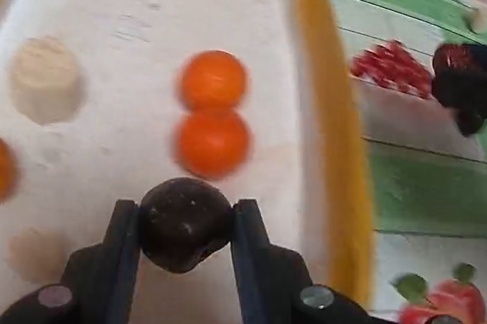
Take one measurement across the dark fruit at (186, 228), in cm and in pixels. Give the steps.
Physical size ≈ 2.4 cm
Edges: (157, 186), (206, 257)
Apparent size = √((206 − 157)² + (257 − 186)²) = 86 px
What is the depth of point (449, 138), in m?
0.27
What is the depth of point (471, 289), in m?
0.20
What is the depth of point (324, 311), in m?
0.07
